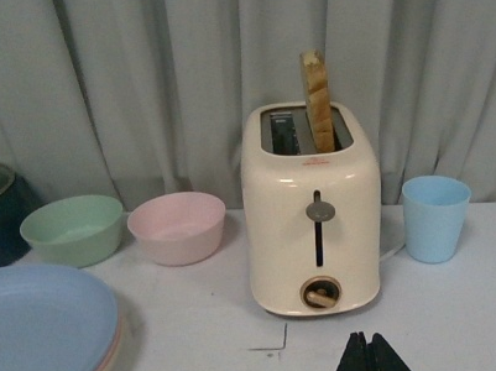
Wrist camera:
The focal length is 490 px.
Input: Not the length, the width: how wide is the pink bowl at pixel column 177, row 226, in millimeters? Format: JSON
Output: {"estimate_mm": 112}
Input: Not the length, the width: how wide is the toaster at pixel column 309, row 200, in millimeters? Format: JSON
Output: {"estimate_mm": 126}
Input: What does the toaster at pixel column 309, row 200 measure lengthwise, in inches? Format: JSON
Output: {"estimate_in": 7.4}
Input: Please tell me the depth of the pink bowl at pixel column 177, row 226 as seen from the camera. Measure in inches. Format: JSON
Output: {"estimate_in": 25.5}
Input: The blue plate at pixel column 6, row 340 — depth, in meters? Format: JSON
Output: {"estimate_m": 0.477}
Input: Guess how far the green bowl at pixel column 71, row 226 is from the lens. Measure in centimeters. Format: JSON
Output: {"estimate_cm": 64.5}
